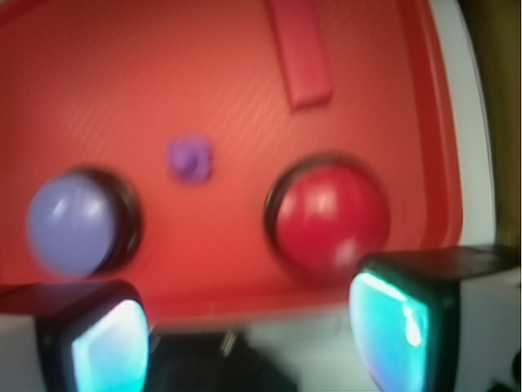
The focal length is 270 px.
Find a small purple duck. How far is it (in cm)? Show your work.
Location: (190, 158)
Endpoints: (169, 160), (211, 160)
Span in the image = 211 - 169 = 42 px
Actual span ≈ 2.9 cm
Distance from the camera = focal length × actual span / span in the image = 270 × 2.9 / 42 = 18.6 cm
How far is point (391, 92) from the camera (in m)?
0.185
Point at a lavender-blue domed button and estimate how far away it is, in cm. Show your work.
Location: (72, 224)
Endpoints: (29, 238), (138, 205)
Span in the image = √((138 - 29)² + (238 - 205)²) = 114 px
Actual span ≈ 8.2 cm
Distance from the camera = focal length × actual span / span in the image = 270 × 8.2 / 114 = 19.4 cm
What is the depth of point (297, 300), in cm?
19.4
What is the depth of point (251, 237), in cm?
20.1
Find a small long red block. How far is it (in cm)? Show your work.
Location: (302, 51)
Endpoints: (279, 56), (323, 46)
Span in the image = √((323 - 279)² + (56 - 46)²) = 45 px
Actual span ≈ 3.0 cm
Distance from the camera = focal length × actual span / span in the image = 270 × 3.0 / 45 = 18.0 cm
